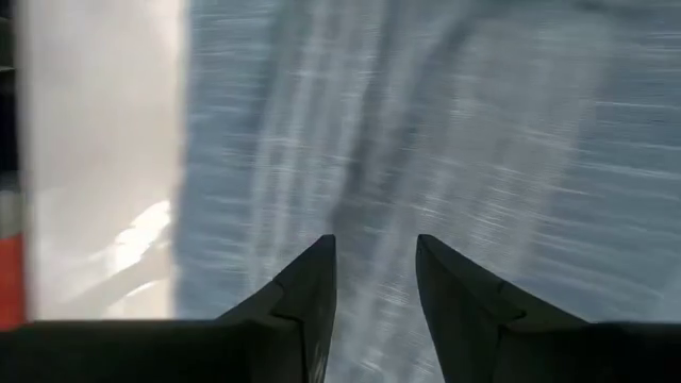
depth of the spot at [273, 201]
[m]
That's 0.233 metres.

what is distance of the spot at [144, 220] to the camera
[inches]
About 11.6 inches from the camera.

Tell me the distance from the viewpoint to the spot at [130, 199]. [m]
I'd estimate 0.299 metres.

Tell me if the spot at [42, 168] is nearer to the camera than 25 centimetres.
no

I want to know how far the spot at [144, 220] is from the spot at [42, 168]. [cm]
~14.3 centimetres

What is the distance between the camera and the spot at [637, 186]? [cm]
16.0 centimetres, roughly.

